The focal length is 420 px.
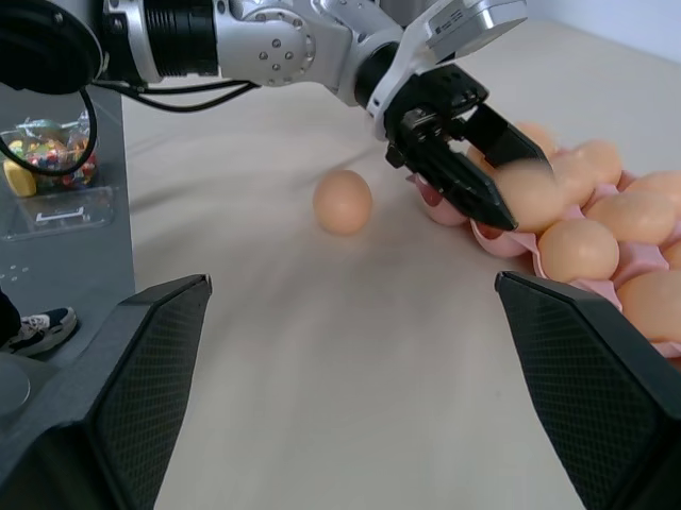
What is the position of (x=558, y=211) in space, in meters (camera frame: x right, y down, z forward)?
(0.133, -0.026, 0.250)

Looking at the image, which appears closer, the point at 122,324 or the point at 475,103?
the point at 122,324

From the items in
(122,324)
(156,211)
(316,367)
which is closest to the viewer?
(122,324)

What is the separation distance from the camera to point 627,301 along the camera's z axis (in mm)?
230

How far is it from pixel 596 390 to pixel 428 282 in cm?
20.8

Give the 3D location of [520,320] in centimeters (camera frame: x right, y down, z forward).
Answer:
(4.2, 1.5, 9.5)

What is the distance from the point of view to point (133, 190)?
13.11 inches

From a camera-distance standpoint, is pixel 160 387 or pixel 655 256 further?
pixel 655 256

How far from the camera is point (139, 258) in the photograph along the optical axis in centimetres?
27.5

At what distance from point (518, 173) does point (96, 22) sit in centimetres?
25.1

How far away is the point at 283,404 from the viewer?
0.206 metres

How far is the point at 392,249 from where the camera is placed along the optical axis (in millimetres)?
293

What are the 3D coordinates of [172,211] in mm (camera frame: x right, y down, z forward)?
(-122, -32, 316)

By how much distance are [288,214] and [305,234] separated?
26 millimetres

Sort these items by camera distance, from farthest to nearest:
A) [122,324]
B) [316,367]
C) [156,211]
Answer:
[156,211] > [316,367] > [122,324]

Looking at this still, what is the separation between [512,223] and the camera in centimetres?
22.8

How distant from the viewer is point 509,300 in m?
0.101

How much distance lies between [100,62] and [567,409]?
261mm

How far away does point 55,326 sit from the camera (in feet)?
3.541

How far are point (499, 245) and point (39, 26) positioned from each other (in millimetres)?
277

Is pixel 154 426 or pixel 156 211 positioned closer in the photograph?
pixel 154 426

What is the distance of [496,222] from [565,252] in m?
0.045

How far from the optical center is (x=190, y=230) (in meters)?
0.300
